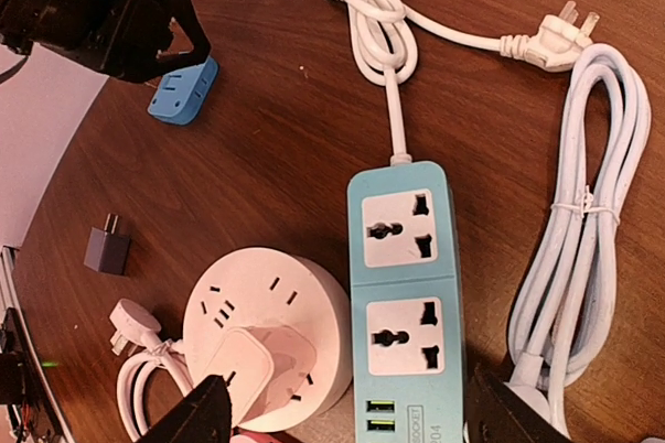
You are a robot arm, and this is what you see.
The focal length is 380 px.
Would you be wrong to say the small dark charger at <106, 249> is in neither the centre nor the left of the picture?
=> yes
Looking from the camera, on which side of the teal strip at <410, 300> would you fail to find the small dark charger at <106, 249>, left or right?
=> right
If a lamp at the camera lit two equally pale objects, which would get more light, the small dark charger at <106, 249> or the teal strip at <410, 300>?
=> the teal strip
